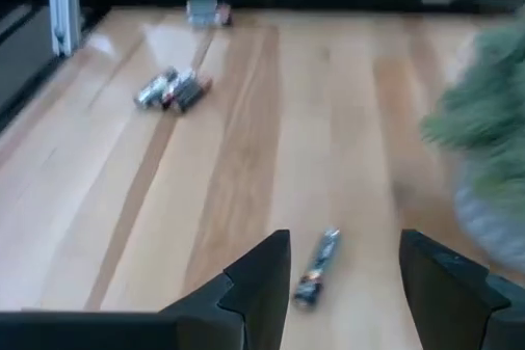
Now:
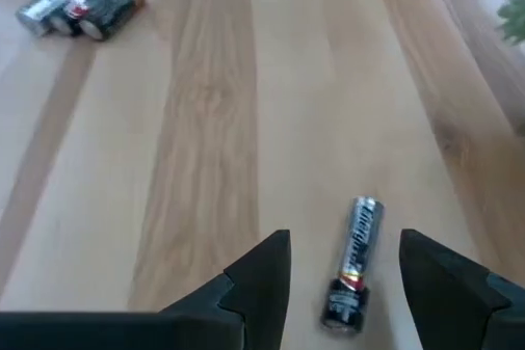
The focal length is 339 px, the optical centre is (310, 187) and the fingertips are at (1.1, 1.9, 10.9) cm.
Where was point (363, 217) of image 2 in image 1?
[327, 241]
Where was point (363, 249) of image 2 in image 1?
[323, 260]
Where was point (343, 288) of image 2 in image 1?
[308, 282]
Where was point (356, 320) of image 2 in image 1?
[312, 300]
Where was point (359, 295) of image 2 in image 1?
[316, 286]
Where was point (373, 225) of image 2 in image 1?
[334, 246]
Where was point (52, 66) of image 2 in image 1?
[149, 131]
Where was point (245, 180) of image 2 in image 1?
[262, 211]
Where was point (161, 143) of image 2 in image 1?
[212, 185]
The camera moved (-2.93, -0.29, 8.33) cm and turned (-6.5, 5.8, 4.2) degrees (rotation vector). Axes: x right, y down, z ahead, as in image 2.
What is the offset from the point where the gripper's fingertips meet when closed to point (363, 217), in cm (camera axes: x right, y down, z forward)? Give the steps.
Match in image 1: (327, 241)
Lens distortion: small
With the camera's turn undone = (327, 241) rotated by (6.5, -5.8, -4.2) degrees = (295, 202)
Shift in x = 295 − 363 = -68 px
Pixels from centre = 295 − 310 = -15 px
Depth = (focal length × move right − pixels from centre × move ahead) ÷ shift = (339 × (-2.93) − (-15) × 8.33) ÷ (-68) = (-993.27 − (-124.95)) ÷ (-68) = -868.32 ÷ (-68) = 12.8 cm
Right of the camera = (x − centre x) × depth ÷ focal length = (363 − 310) × 12.8 ÷ 339 = 2.0 cm
Down from the camera = (y − centre y) × depth ÷ focal length = (217 − 187) × 12.8 ÷ 339 = 1.1 cm
Offset = (right, down, depth) − fingertips = (2.0, 1.1, 12.8) − (1.1, 1.9, 10.9) = (0.9, -0.8, 1.9) cm
Would closing now pinch that exact spot? no
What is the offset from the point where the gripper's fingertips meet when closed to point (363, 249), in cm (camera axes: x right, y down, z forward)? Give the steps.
Match in image 1: (323, 260)
Lens distortion: small
With the camera's turn undone = (323, 260) rotated by (6.5, -5.8, -4.2) degrees = (293, 221)
Shift in x = 293 − 363 = -70 px
Pixels from centre = 293 − 310 = -17 px
Depth = (focal length × move right − pixels from centre × move ahead) ÷ shift = (339 × (-2.93) − (-17) × 8.33) ÷ (-70) = (-993.27 − (-141.61)) ÷ (-70) = -851.66 ÷ (-70) = 12.2 cm
Right of the camera = (x − centre x) × depth ÷ focal length = (363 − 310) × 12.2 ÷ 339 = 1.9 cm
Down from the camera = (y − centre y) × depth ÷ focal length = (249 − 187) × 12.2 ÷ 339 = 2.2 cm
Offset = (right, down, depth) − fingertips = (1.9, 2.2, 12.2) − (1.1, 1.9, 10.9) = (0.8, 0.3, 1.3) cm
Would closing now pinch that exact spot? maybe
